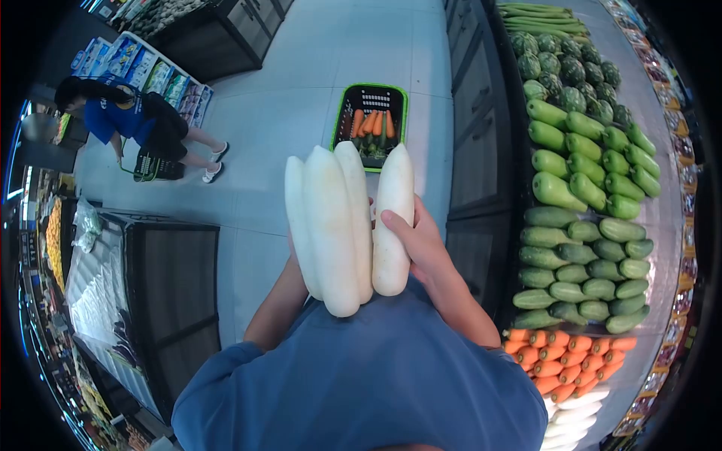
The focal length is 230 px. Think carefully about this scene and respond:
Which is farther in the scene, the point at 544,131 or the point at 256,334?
the point at 544,131

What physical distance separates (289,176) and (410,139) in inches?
55.53

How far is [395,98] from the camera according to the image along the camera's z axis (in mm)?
1193

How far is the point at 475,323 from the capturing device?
0.34 meters

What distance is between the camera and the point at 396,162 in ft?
1.07

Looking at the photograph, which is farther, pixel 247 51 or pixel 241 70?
pixel 241 70

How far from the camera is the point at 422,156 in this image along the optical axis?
154.0cm

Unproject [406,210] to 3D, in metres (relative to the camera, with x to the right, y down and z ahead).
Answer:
(0.069, -0.022, 0.338)

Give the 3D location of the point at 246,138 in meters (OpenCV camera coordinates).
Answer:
(-0.939, -0.714, 1.661)

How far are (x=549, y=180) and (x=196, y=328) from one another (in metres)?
2.32

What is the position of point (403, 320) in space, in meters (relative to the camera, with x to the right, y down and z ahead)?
(0.066, 0.146, 0.329)

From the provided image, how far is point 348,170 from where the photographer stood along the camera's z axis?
0.37 meters

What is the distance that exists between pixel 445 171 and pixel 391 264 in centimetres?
131.9

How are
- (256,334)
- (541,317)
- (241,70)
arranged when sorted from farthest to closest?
(241,70) > (541,317) > (256,334)

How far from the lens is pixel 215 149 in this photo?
1661 millimetres

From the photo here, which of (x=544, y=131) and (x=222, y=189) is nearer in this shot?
(x=544, y=131)

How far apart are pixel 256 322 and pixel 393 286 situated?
0.933 feet

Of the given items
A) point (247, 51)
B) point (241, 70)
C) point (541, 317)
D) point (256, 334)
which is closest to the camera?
point (256, 334)

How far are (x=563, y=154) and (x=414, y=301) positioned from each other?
0.63 m

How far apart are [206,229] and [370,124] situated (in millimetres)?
1473

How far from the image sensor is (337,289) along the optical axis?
322 mm

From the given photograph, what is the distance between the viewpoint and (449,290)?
331 millimetres

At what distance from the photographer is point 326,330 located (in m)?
0.30
